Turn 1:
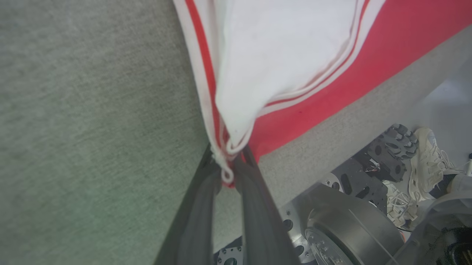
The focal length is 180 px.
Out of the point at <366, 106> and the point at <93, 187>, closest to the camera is the point at <93, 187>.
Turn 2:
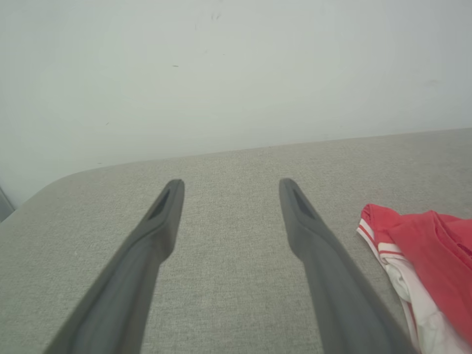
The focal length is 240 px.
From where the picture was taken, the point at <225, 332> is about 192 mm away.
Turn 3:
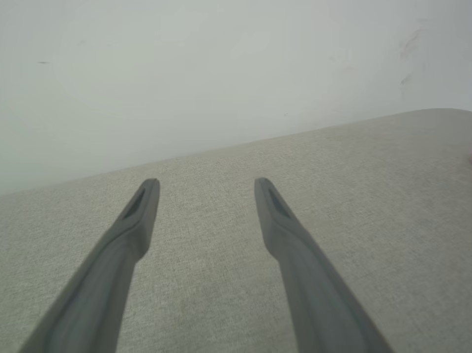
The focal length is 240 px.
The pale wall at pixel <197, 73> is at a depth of 481 mm.
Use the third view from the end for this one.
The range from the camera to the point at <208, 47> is 88 mm.
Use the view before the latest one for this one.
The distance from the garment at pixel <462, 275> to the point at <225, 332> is 176 mm.
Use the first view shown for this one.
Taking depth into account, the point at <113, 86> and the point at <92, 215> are 66 mm apart.
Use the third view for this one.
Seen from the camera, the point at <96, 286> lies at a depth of 62 mm.
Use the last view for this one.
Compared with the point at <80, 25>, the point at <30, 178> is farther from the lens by 92 mm.
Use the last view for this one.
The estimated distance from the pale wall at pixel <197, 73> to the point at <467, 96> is 882 mm.
